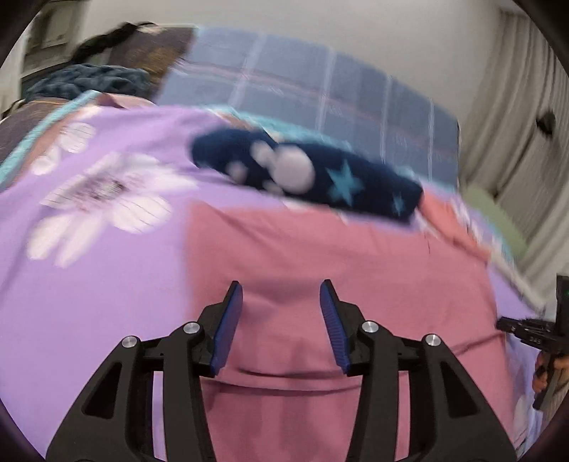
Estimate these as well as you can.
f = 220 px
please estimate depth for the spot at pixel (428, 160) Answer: Along the camera's viewing axis, the spot at pixel (428, 160) is 34.8 inches out.
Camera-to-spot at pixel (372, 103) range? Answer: From the lens, the spot at pixel (372, 103) is about 31.1 inches away.
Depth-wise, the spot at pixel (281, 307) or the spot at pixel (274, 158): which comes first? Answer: Measured from the camera, the closer of the spot at pixel (281, 307) and the spot at pixel (274, 158) is the spot at pixel (281, 307).
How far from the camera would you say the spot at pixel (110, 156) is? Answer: From where the picture was taken, the spot at pixel (110, 156) is about 10.3 inches away.
